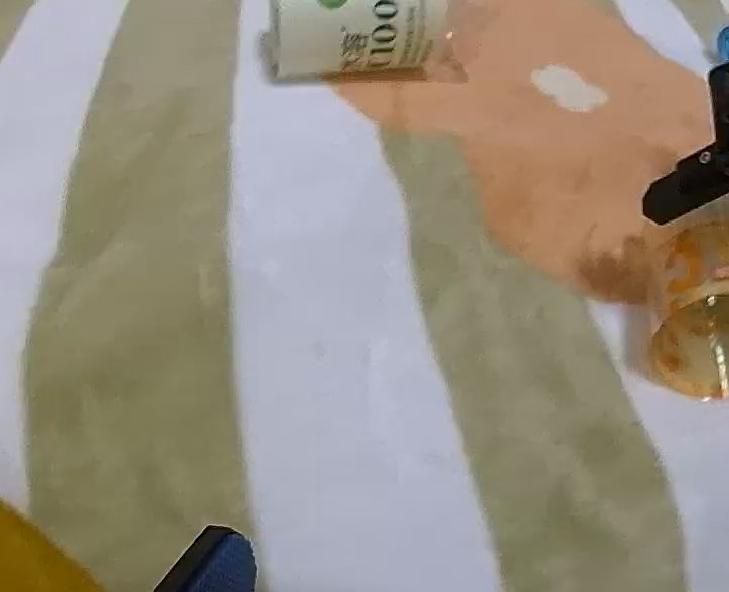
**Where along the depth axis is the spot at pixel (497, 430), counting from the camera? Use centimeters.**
19.3 cm

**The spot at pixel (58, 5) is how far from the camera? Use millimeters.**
314 mm

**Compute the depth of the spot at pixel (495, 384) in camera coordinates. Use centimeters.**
20.3 cm

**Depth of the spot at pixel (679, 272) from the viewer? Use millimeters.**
206 mm

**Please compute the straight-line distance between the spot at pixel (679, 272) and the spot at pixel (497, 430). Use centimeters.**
9.0 cm

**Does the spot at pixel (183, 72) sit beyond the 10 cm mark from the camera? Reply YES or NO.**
YES

